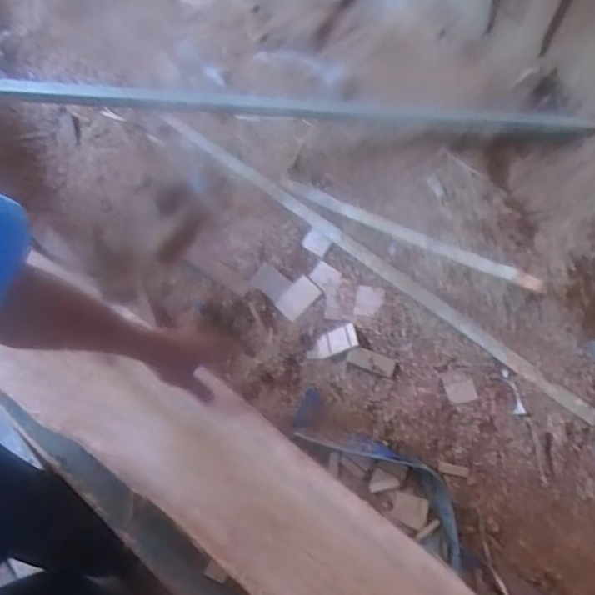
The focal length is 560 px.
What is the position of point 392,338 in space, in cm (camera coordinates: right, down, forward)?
(23.5, 10.1, 137.5)

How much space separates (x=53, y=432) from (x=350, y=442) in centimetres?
71.4

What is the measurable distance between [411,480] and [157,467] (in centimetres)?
71.1

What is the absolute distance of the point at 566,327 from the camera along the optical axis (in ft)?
4.460

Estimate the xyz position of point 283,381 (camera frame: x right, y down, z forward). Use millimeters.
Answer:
(-34, 207, 1383)

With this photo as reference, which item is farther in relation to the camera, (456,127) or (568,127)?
(568,127)

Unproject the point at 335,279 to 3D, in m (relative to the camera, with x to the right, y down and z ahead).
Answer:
(0.099, -0.047, 1.456)

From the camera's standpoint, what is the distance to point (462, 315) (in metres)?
1.370

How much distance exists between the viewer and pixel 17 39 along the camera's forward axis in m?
1.871

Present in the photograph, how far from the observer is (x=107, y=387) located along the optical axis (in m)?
0.792

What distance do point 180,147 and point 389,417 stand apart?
3.281 feet

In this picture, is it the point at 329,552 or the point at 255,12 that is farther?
the point at 255,12

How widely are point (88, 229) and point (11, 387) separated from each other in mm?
848

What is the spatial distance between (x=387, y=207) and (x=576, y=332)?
0.570 m

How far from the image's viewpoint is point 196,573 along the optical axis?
708 mm

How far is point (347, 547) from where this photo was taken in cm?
69.8

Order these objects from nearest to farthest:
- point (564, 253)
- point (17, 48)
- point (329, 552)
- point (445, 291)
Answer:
point (329, 552) < point (445, 291) < point (564, 253) < point (17, 48)

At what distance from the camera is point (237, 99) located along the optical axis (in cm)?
172.3

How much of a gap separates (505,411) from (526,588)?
0.376m

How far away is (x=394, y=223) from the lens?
1.497m

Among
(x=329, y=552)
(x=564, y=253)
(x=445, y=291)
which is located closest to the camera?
(x=329, y=552)

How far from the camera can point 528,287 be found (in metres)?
1.351

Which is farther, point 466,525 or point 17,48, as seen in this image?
point 17,48
